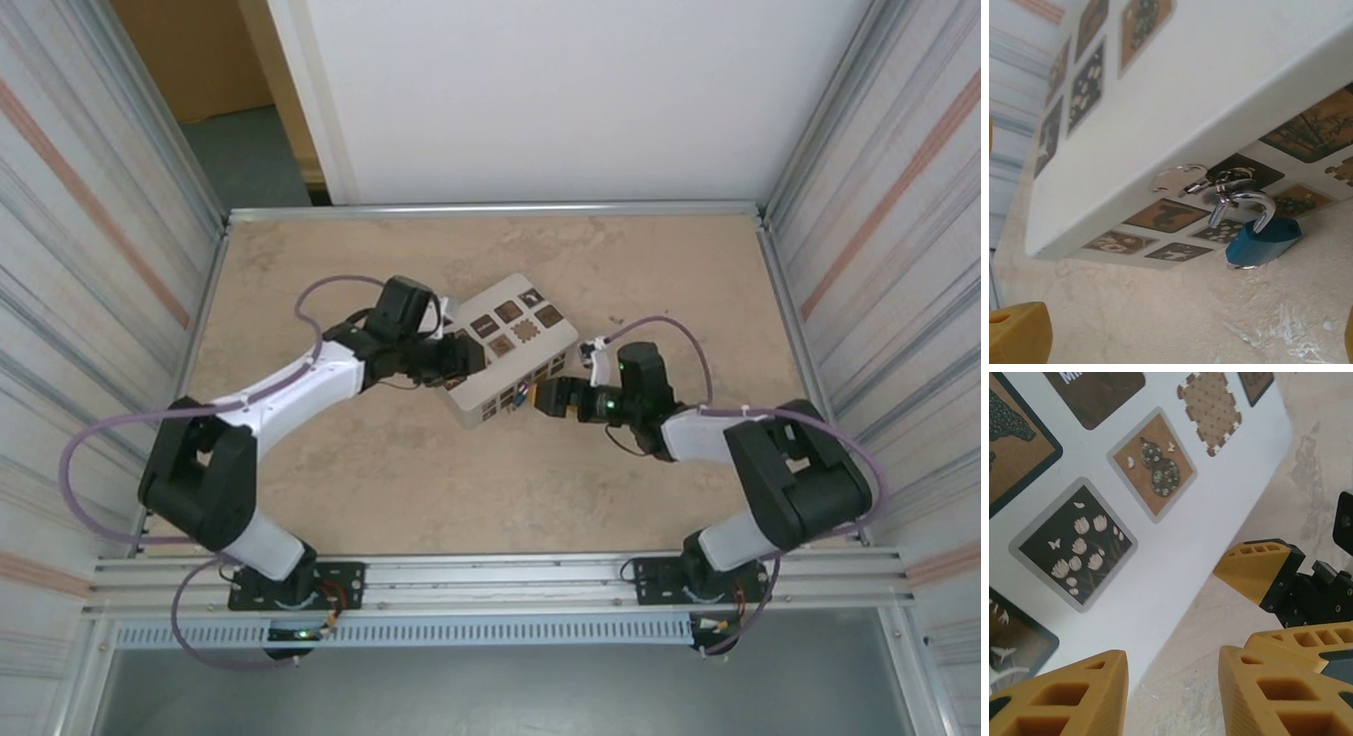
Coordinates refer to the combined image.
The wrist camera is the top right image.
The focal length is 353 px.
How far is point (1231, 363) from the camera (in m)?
0.167
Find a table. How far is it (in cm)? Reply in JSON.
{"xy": [1287, 337], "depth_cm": 14.8}
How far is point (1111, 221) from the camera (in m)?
0.137
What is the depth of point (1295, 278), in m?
0.152
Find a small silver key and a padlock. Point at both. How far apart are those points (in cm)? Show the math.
Small silver key: pixel (1177, 179), depth ≈ 10.6 cm
Padlock: pixel (1264, 239), depth ≈ 13.7 cm
Offset across the image ≈ 3.9 cm
Depth offset = 13.7 − 10.6 = 3.1 cm
Total distance = √(offset across the image² + depth offset²) = √(3.9² + 3.1²) = 5.0 cm
